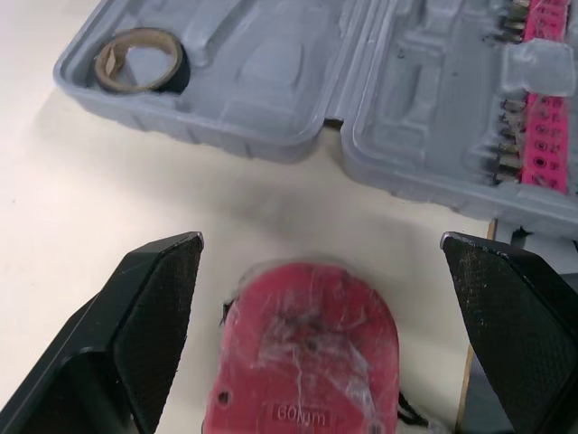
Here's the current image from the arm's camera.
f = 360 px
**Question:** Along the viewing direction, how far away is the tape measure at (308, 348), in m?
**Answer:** 0.100

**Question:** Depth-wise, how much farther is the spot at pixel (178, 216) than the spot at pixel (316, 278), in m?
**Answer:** 0.030

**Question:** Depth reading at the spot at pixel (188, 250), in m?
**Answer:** 0.090

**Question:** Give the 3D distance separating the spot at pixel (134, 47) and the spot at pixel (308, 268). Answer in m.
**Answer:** 0.138

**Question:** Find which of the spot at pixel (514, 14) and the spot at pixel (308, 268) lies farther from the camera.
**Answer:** spot at pixel (514, 14)

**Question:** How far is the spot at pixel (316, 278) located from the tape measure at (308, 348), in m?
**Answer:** 0.021

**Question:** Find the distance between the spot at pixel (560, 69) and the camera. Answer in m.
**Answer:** 0.163

